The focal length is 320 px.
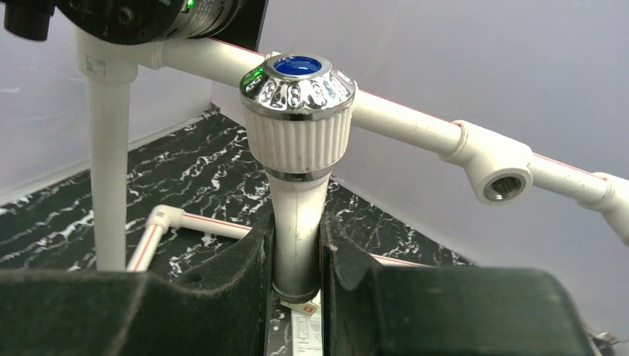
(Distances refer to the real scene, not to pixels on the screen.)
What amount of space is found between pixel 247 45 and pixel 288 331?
41.3 cm

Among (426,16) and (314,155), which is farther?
(426,16)

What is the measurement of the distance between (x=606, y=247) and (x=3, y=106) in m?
1.105

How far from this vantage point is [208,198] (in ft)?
2.063

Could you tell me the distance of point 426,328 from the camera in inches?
1.19

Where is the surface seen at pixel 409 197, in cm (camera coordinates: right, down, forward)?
(23.0, 4.0, 78.1)

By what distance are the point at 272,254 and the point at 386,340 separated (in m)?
0.097

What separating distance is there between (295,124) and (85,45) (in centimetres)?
17.2

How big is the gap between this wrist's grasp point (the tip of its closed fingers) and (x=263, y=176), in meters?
0.603

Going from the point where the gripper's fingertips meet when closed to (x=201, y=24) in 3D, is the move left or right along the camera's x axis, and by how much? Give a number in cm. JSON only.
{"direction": "left", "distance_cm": 4.8}

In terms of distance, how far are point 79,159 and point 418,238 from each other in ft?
2.450

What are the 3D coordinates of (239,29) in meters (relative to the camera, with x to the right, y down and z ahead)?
(-0.050, -0.101, 0.213)

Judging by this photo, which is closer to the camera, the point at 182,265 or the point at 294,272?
the point at 294,272

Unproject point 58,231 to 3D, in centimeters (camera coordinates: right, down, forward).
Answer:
(-38.5, 7.6, 47.6)

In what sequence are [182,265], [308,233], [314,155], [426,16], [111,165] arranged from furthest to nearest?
[426,16]
[182,265]
[111,165]
[308,233]
[314,155]

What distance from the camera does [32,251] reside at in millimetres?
442

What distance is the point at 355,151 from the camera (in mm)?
782

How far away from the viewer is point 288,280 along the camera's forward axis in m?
0.126

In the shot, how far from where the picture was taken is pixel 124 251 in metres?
0.321

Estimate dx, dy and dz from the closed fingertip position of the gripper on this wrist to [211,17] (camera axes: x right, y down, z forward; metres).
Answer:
(-0.045, -0.101, 0.014)

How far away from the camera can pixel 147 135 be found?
28.55 inches

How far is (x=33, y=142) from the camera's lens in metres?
0.532

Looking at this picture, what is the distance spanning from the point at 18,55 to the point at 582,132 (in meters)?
0.922

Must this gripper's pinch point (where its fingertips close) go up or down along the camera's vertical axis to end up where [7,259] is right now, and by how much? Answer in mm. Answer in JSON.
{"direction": "down", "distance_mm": 87}

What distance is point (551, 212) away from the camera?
670 millimetres

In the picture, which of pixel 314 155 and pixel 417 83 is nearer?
pixel 314 155

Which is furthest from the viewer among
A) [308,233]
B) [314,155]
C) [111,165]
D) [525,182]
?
[111,165]
